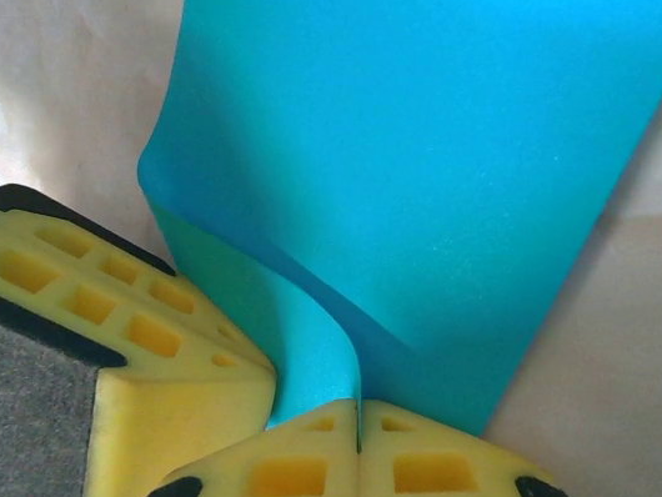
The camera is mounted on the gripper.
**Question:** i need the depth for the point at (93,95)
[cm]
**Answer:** About 14.0 centimeters.

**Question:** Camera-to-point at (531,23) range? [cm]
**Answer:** About 6.5 centimeters.

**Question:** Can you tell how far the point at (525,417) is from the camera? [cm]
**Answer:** About 7.5 centimeters.

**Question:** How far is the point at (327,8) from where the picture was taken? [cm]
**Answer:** About 8.6 centimeters.

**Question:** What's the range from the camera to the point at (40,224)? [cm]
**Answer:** About 10.0 centimeters.

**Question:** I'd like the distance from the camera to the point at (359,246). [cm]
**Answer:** About 8.9 centimeters.

